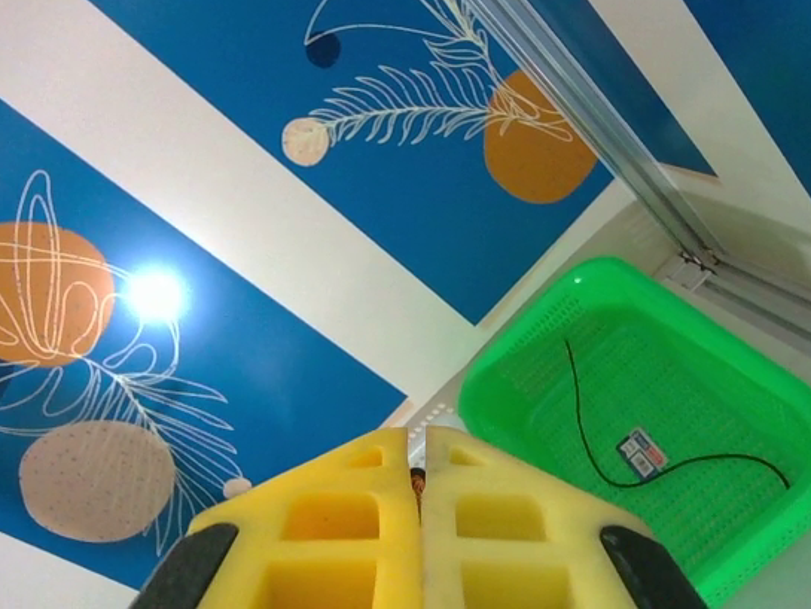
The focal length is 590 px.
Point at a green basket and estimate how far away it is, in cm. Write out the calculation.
Pixel: (659, 370)
Opposite edges: (517, 320), (805, 529)
Apparent size = sqrt((805 - 517)^2 + (529 - 320)^2) = 356 px
Actual size ≈ 35.1 cm
Distance = focal length * actual size / apparent size = 590 * 35.1 / 356 = 58.2 cm
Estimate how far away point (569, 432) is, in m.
0.673
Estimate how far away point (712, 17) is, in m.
0.390
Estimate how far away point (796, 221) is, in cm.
53.5
